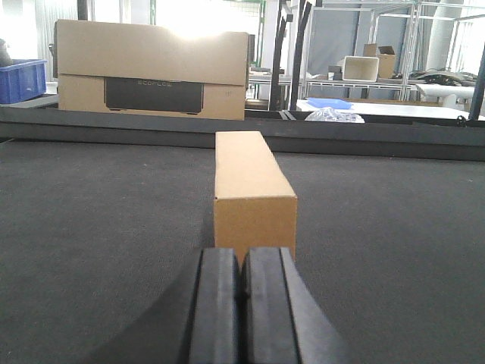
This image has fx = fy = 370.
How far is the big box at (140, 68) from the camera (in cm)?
103.8
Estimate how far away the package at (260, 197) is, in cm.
29.3
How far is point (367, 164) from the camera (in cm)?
87.4
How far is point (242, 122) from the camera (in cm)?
92.2
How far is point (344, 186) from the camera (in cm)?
73.8
